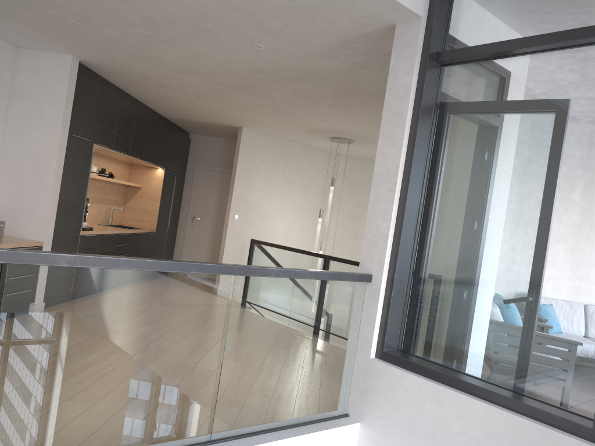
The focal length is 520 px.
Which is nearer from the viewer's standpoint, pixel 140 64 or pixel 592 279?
pixel 592 279

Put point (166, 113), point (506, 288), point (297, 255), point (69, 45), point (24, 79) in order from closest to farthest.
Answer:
point (506, 288) < point (69, 45) < point (24, 79) < point (297, 255) < point (166, 113)

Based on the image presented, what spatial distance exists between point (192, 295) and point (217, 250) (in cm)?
751

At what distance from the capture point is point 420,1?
3106 millimetres

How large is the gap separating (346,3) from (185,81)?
3020mm

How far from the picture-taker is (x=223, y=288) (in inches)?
99.0

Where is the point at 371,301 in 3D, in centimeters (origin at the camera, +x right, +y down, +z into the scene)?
(46, 49, 318)

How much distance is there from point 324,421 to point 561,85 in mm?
2272

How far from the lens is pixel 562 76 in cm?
263

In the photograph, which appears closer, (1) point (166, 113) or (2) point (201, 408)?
(2) point (201, 408)

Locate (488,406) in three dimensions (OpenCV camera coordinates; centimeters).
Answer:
(95, 91, 256)

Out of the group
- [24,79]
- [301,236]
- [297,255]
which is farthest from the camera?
[301,236]

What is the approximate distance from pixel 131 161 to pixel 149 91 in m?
1.76

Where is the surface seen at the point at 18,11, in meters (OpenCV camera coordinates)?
(-2.27, -1.72, 4.19)

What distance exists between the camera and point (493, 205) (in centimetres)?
284

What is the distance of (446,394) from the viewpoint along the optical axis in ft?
8.98

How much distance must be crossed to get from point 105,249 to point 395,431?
16.5ft

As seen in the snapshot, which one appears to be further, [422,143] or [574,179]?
[422,143]

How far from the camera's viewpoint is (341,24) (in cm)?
343

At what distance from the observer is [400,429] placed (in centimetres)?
292

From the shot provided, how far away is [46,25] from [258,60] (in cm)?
185

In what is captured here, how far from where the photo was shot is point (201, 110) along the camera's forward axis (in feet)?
23.9

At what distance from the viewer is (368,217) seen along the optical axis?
3278mm
